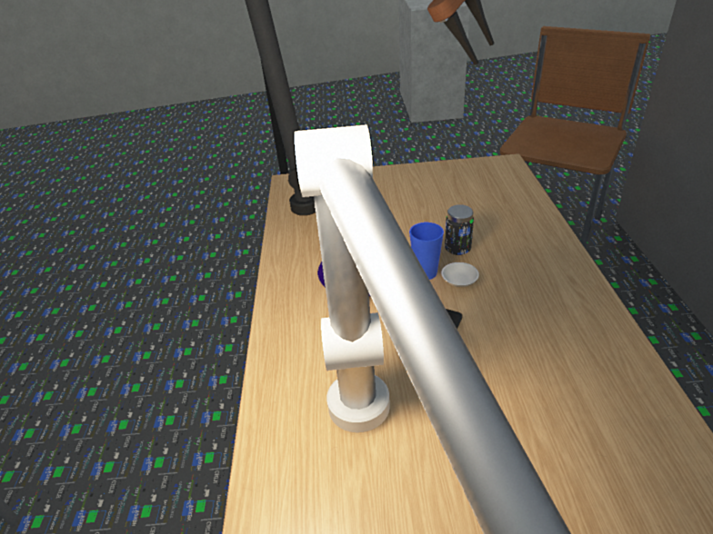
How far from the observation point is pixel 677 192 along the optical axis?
80.44 inches

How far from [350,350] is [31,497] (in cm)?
141.5

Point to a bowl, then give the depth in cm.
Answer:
(460, 274), 114.0 cm

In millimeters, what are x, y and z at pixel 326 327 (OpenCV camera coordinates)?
(-43, 88, 763)

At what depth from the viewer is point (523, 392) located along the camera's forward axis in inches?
35.01

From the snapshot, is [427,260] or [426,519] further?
[427,260]

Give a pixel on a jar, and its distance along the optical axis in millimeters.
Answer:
(458, 230), 1153 millimeters

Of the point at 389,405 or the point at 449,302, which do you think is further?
the point at 449,302

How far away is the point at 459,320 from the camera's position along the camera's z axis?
1.025 m

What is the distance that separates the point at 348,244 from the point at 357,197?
2.05 inches

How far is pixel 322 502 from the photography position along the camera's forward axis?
0.761 metres

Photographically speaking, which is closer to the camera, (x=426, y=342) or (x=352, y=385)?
(x=426, y=342)

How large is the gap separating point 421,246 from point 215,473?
1036mm

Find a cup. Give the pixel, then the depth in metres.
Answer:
(426, 248), 1.077 metres

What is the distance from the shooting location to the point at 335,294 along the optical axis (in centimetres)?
71.3

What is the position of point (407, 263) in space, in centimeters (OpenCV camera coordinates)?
(5.1, -0.3, 52.0)

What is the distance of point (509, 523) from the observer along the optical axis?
1.283 ft

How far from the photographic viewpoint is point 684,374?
70.66 inches

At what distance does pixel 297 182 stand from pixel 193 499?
986 mm

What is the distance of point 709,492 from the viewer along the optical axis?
73.4 centimetres
